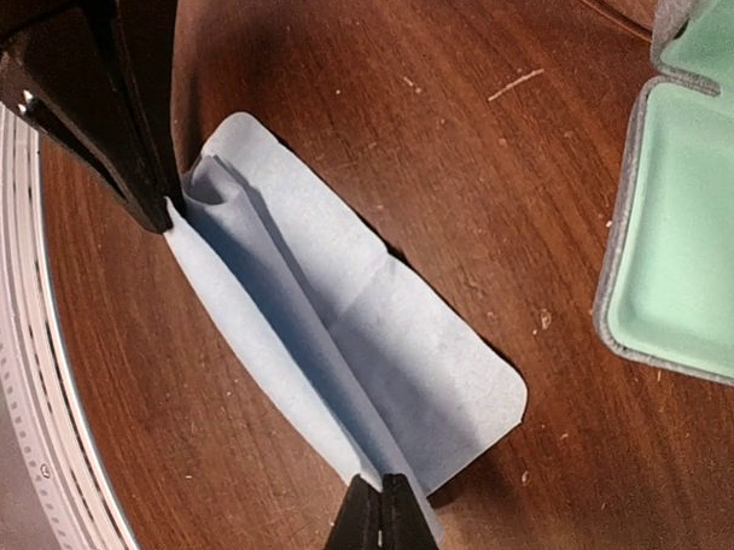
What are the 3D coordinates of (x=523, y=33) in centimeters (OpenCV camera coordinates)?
(4.5, -7.0, 9.8)

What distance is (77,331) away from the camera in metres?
0.175

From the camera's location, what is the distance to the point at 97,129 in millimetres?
85

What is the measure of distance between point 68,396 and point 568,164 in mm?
256

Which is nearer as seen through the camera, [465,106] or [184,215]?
[465,106]

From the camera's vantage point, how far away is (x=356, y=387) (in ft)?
0.369

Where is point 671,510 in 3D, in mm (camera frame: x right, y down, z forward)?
(87, 69, 81)

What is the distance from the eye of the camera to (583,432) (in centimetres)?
9.3

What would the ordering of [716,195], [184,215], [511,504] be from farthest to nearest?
[184,215] → [511,504] → [716,195]

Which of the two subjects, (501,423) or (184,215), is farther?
(184,215)

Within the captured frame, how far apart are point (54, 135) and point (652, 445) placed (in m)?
0.198

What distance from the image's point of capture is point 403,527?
6.7 centimetres

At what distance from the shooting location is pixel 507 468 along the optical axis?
10.0 cm

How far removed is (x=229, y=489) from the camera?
136 millimetres

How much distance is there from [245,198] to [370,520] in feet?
0.329

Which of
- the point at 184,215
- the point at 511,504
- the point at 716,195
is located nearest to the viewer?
the point at 716,195

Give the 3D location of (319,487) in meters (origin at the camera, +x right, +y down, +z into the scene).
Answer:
(-0.016, 0.070, 0.122)

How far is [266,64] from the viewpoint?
5.10 inches

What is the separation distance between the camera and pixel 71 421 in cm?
18.2

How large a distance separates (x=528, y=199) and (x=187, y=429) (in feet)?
0.477

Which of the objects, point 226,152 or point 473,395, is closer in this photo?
point 473,395

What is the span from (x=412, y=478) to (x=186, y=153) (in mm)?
138

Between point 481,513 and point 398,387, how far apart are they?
0.151 ft
